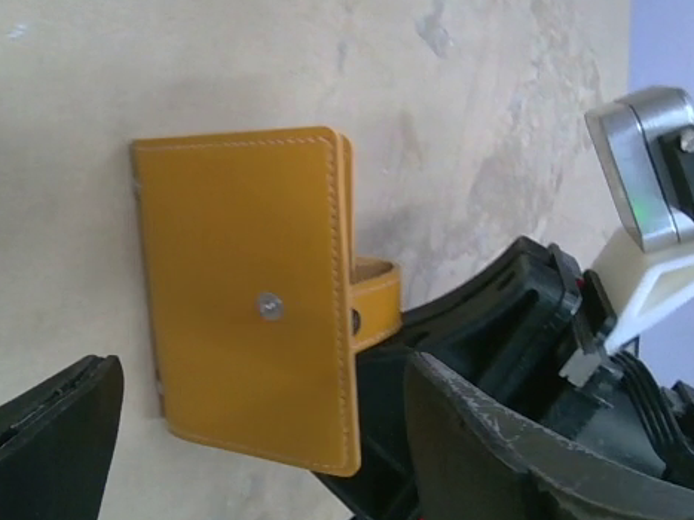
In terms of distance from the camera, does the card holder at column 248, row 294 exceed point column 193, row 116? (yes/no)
no
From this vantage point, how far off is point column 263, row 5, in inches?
The depth is 10.0 inches.
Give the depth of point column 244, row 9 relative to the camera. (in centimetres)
About 24.6 centimetres from the camera.
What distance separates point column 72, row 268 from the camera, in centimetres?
That's 19.8 centimetres.
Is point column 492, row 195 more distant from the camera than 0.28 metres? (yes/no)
yes
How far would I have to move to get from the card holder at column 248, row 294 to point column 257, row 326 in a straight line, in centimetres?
~1.0 centimetres
